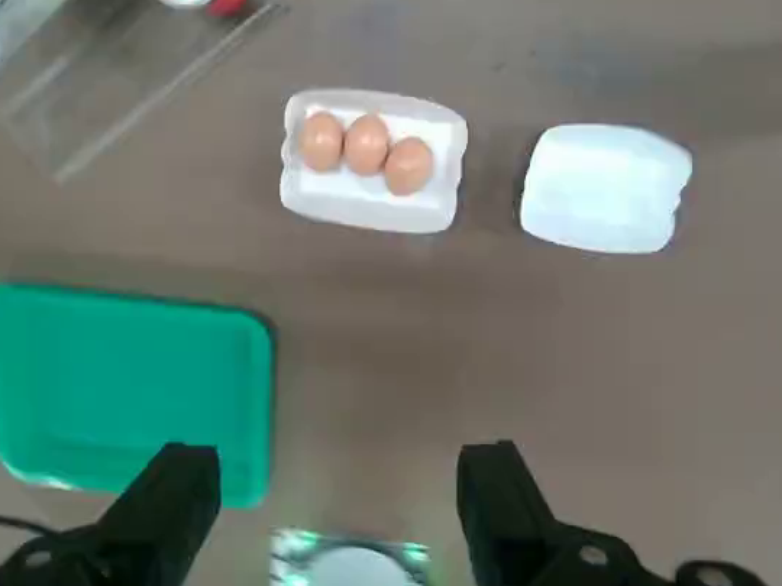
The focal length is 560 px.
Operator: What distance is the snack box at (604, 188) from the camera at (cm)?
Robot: 54.8 centimeters
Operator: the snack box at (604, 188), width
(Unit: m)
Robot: 0.157 meters
